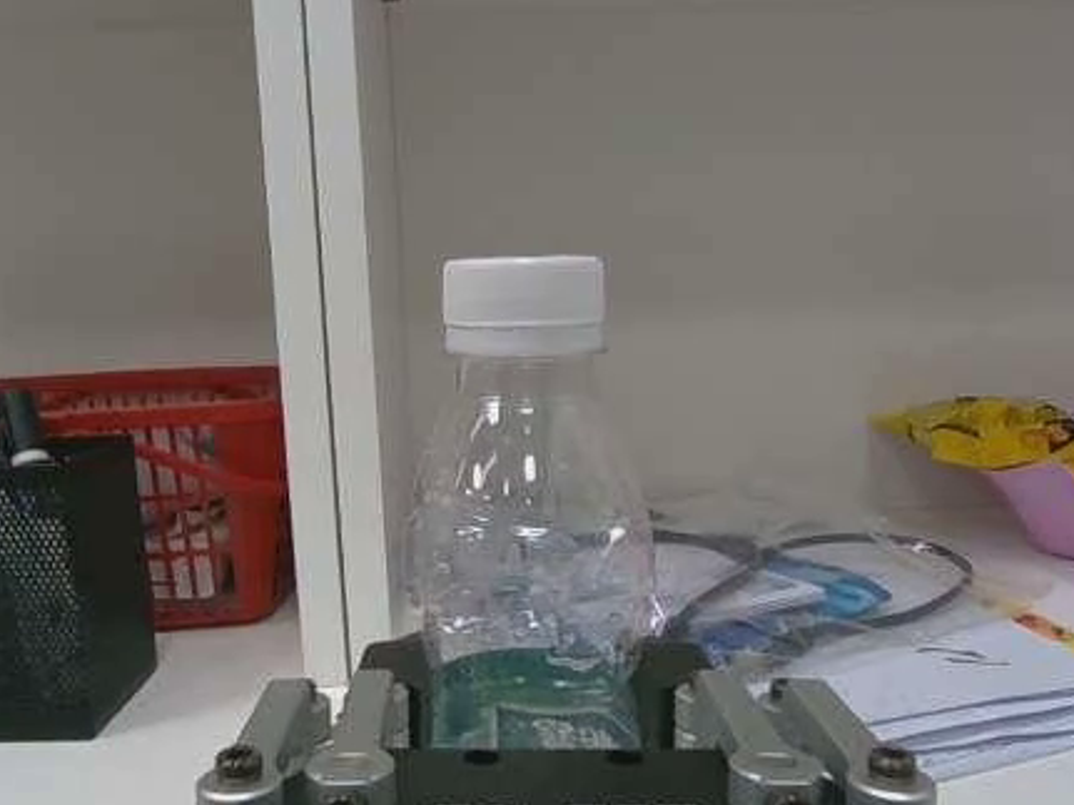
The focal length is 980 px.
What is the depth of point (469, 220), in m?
0.603
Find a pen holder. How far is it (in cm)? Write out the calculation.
Location: (16, 586)
Opposite edges: (5, 465), (42, 742)
Span in the image = sqrt((42 - 5)^2 + (742 - 465)^2) = 279 px
True span ≈ 10.8 cm
Depth = focal length * true span / span in the image = 980 * 10.8 / 279 = 37.9 cm
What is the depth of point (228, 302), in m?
0.606
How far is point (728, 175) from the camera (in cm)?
60.1
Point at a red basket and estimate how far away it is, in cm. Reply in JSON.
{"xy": [173, 489], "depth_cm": 45.4}
